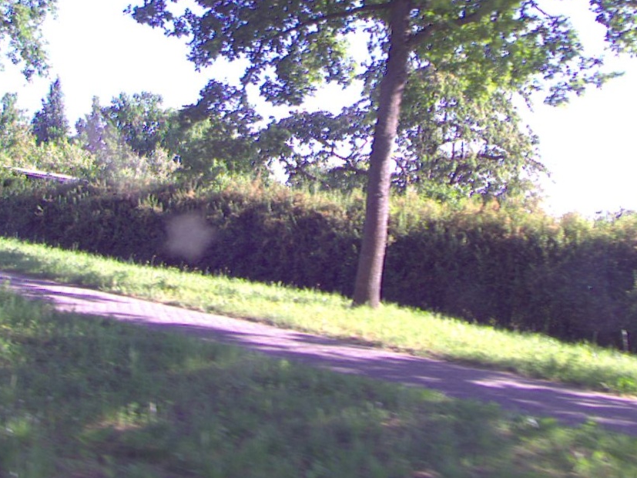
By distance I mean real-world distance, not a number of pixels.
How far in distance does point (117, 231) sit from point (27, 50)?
16.5ft

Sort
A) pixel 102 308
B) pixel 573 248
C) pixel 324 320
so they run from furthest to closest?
pixel 573 248 > pixel 324 320 > pixel 102 308

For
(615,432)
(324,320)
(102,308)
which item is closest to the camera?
(615,432)

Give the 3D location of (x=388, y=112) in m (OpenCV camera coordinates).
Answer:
(1.11, -1.92, 12.17)

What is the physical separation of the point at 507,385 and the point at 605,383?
121cm

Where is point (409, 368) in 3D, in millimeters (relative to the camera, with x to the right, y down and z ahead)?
(967, 1335, 8220)

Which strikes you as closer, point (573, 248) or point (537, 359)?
point (537, 359)

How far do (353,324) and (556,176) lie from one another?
51.4ft

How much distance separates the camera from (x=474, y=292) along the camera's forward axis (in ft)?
48.9

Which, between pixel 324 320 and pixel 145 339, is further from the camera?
pixel 324 320

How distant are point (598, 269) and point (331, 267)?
539 cm

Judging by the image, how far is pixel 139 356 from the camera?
6637mm

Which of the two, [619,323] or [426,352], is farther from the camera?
[619,323]

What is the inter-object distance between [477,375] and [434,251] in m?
7.80

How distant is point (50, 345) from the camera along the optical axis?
693cm

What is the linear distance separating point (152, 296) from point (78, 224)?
35.6ft

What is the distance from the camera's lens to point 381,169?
1215 cm

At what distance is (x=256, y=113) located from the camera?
48.3 feet

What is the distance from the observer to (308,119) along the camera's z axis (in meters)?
27.8

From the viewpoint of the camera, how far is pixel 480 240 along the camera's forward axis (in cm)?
1555

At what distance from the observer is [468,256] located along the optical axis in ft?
50.4

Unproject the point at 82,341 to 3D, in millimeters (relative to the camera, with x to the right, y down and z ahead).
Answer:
(-2273, 943, 7164)

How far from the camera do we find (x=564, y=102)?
532 inches
